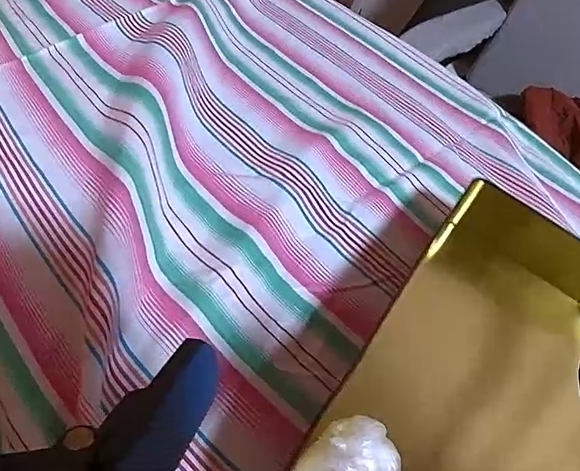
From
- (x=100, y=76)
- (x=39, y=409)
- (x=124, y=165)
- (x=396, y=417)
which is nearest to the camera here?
(x=39, y=409)

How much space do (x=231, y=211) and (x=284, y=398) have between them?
12.4 cm

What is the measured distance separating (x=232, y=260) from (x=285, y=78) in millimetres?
217

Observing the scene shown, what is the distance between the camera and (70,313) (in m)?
0.222

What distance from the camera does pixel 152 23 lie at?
1.313 feet

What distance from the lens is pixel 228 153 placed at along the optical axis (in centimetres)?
32.8

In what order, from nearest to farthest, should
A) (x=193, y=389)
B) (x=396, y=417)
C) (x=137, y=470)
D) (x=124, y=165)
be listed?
(x=137, y=470), (x=193, y=389), (x=396, y=417), (x=124, y=165)

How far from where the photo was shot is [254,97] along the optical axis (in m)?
0.378

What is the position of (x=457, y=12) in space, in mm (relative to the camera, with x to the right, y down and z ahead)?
(288, -409, 706)

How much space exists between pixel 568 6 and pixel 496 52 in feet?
0.655

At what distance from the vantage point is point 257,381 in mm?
228

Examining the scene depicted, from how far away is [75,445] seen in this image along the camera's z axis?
7.5cm

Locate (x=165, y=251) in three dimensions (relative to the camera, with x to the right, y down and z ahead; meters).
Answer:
(-0.076, 0.010, 0.265)

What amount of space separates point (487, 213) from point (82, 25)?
1.381ft

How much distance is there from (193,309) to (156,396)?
153 mm

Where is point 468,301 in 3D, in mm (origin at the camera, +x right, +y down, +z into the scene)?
(119, 46, 286)

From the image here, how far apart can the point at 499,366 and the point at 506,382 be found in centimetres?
1.2

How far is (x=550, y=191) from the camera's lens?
385 millimetres

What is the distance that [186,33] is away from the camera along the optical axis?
0.381m

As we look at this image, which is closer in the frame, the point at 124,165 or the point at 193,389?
the point at 193,389

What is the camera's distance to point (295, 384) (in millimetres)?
231

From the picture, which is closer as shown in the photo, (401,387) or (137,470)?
(137,470)

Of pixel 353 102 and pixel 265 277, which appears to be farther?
pixel 353 102
